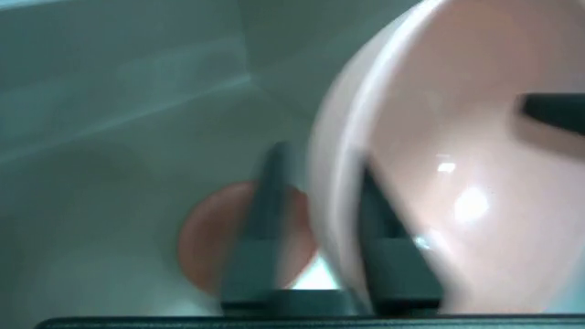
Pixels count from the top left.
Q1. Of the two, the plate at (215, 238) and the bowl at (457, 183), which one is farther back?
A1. The plate is the more distant one.

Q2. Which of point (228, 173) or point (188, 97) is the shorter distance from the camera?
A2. Point (228, 173) is closer to the camera.

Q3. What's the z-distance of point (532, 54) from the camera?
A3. 5.1 inches, roughly.

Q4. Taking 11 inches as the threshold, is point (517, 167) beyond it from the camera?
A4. no

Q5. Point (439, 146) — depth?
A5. Estimated at 6.3 inches.

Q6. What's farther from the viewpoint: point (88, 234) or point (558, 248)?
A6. It would be point (88, 234).

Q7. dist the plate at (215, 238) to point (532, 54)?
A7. Somewhere around 13.1 inches.

